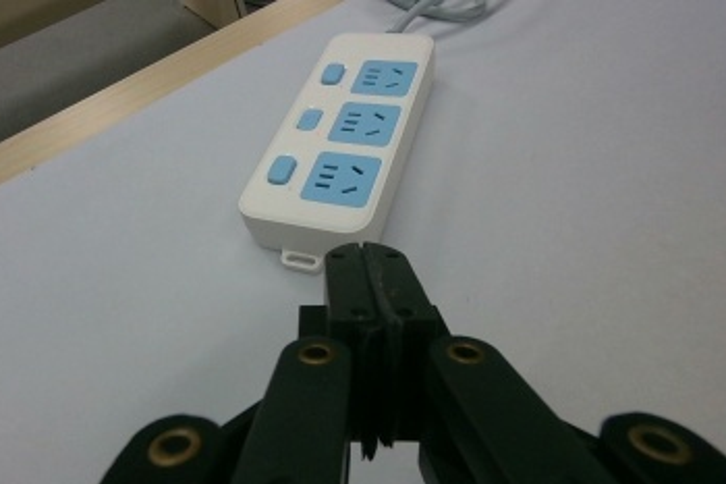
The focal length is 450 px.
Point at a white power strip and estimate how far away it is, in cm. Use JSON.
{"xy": [320, 187], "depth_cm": 22.7}
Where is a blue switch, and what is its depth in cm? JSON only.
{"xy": [285, 165], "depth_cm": 23.8}
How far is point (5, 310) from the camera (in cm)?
25.1
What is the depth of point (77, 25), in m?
2.083
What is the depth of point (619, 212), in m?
0.228
